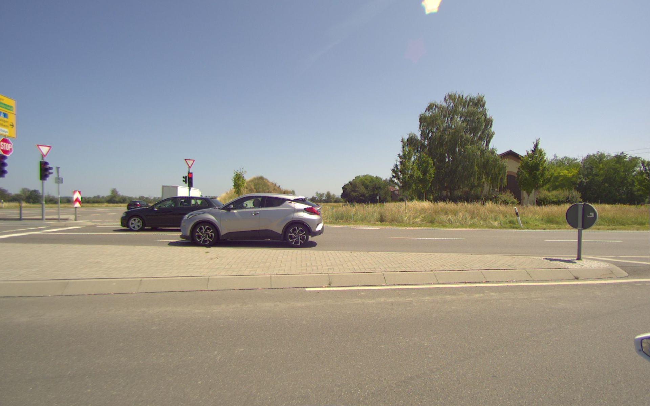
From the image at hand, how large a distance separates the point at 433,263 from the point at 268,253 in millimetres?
3420

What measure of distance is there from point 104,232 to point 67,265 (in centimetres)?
665

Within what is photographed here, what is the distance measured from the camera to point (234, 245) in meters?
8.41

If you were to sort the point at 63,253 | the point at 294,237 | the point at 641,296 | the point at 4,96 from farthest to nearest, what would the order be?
the point at 4,96 → the point at 294,237 → the point at 63,253 → the point at 641,296

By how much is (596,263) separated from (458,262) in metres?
3.02

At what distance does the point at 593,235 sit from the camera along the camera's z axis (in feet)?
43.6

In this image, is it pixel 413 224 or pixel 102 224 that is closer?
pixel 102 224

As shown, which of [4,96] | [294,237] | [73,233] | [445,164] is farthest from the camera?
[445,164]

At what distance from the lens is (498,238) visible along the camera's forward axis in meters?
11.9

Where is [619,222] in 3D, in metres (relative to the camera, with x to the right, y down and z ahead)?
(17.79, 0.99, 20.35)

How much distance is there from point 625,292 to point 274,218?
303 inches

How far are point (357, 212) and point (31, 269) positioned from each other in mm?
18233

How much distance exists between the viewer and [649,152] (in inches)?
1017

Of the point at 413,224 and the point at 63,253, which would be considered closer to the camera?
the point at 63,253

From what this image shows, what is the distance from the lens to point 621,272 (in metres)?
6.85

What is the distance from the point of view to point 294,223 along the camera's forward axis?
9609mm

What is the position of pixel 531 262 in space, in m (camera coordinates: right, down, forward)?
(4.23, 1.14, 6.92)

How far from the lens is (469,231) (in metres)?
14.3

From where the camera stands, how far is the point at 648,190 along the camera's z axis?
26.0 meters

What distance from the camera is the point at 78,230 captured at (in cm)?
1220

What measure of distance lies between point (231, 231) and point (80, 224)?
9.74 metres

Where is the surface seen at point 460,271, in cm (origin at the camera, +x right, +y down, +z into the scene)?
(249, 120, 623)

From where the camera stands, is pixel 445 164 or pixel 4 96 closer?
pixel 4 96
